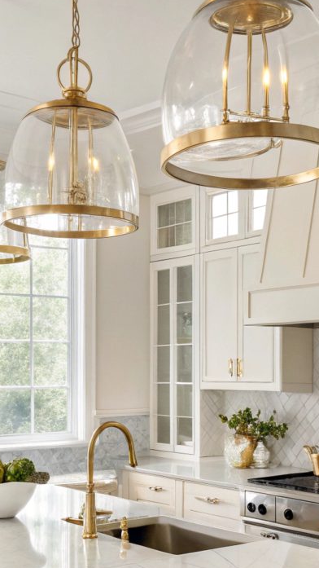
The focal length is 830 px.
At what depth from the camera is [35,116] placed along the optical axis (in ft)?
8.13

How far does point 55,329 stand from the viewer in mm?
5711

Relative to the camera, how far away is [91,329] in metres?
5.77

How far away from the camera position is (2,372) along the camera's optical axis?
542cm

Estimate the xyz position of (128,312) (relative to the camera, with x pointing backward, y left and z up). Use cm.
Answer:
(-600, 22, -21)

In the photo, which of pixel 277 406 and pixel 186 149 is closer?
pixel 186 149

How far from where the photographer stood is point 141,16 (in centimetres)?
384

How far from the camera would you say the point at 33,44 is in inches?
165

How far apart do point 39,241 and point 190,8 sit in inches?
92.5

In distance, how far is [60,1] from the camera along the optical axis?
12.0 ft

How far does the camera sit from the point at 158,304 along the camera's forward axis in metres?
6.05

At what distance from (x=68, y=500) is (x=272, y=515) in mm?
1200

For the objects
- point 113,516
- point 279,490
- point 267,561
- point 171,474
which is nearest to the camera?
point 267,561

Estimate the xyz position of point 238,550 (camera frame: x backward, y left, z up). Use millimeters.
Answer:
(-2551, -246, -825)

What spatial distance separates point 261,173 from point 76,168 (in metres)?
0.70

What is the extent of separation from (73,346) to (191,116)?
4.19 meters

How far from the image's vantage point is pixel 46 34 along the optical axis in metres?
4.06

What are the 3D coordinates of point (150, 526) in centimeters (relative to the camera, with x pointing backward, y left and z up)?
(-310, 3, -90)

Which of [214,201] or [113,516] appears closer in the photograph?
[113,516]

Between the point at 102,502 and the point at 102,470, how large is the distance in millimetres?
2152

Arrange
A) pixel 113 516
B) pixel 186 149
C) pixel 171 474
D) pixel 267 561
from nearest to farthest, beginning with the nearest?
pixel 186 149, pixel 267 561, pixel 113 516, pixel 171 474

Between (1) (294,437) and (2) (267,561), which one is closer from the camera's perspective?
(2) (267,561)

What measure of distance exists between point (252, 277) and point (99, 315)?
1.28 meters
